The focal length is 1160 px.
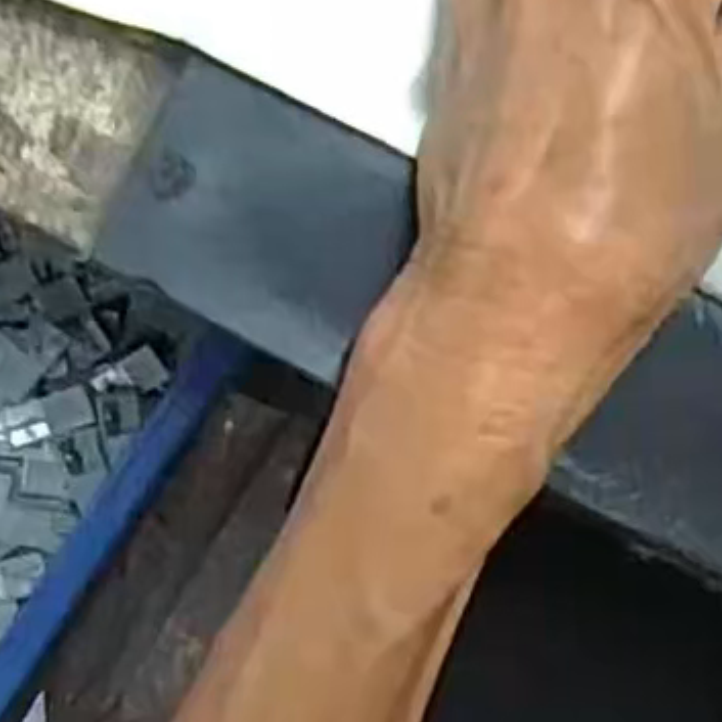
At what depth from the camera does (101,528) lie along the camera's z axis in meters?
0.363

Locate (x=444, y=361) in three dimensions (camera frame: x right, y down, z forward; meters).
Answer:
(0.015, 0.000, 0.207)

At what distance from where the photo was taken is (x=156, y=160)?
0.251 m

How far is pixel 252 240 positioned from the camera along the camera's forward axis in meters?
0.244

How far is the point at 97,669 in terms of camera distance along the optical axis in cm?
36.8

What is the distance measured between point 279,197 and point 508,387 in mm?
71

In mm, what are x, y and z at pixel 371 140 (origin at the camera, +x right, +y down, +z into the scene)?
(2, -47, 247)

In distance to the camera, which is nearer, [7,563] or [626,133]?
[626,133]

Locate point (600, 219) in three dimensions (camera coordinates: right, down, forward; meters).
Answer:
(0.042, -0.025, 0.200)

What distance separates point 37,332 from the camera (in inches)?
15.82

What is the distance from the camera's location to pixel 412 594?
0.209m

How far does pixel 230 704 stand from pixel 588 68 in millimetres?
135

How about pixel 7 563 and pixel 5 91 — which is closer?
pixel 5 91

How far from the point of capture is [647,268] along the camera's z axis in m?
0.202

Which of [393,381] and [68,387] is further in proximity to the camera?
[68,387]

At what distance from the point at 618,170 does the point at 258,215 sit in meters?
0.080

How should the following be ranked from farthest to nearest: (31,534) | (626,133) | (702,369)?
(31,534) > (702,369) > (626,133)

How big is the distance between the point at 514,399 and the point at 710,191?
5.3cm

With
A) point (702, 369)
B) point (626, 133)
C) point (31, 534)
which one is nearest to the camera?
point (626, 133)

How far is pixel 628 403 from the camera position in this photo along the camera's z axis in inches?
9.66

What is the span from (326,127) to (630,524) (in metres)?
0.106

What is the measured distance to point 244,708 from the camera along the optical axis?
0.223 metres

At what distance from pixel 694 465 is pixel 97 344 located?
9.01 inches
